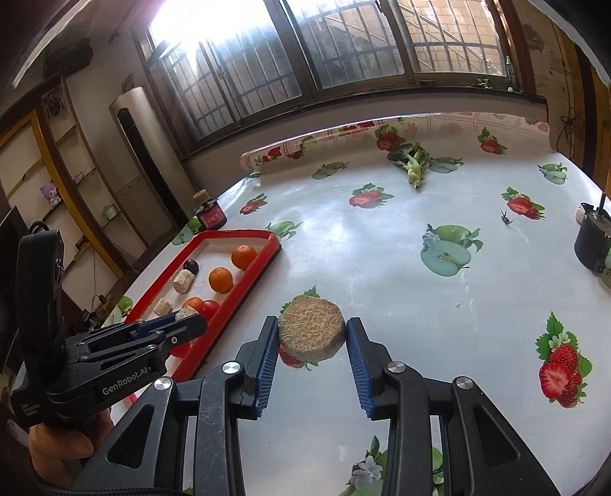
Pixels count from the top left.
**Question:** Is the 3 in opening of the gripper too small for the larger round tan chunk? Yes or no?
**Answer:** No

**Question:** Where the tray near (244, 276) currently is, that's where the larger round tan chunk near (310, 329) should go; what's the move in the camera's left/right, up/down and forward/back directions? Round it.
**Answer:** Left by 3 in, then up by 1 in, then forward by 6 in

